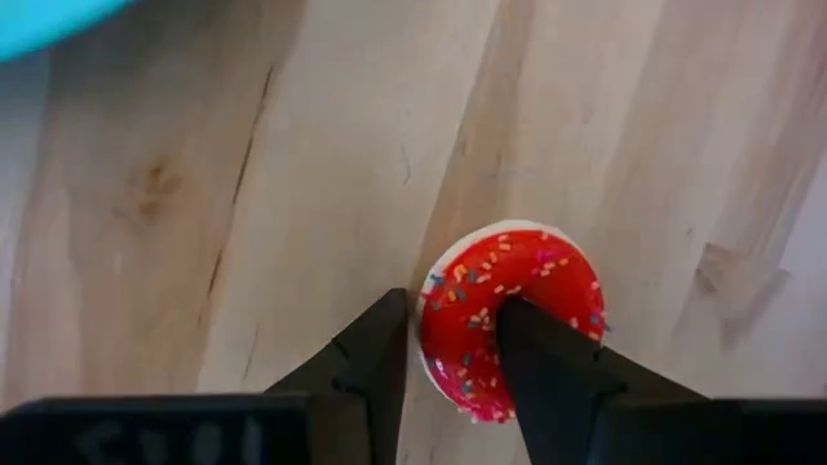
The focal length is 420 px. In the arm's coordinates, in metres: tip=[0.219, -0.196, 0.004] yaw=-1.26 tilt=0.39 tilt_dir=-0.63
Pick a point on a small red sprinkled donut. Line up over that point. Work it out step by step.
Small red sprinkled donut: at (517, 278)
Going straight down, the gripper lands at: (455, 310)
Error right in the picture ≈ 0.012 m
Error up in the picture ≈ 0.010 m
Picture right, in the arm's axes = (cos(yaw), sin(yaw)) = (cos(-1.26), sin(-1.26)) = (0.306, -0.952)
Picture up, in the arm's axes = (-sin(yaw), cos(yaw)) = (0.952, 0.306)
Move = error right × picture right + error up × picture up = 0.012 × (0.306, -0.952) + 0.010 × (0.952, 0.306) = (0.013, -0.008) m
New position = tip + move = (0.219, -0.196) + (0.013, -0.008) = (0.232, -0.204) m
Distance to move = √(0.013² + (-0.008)²) = 0.015 m
Lined up before moving (within 0.02 m)? 0.015 < 0.02, so yes
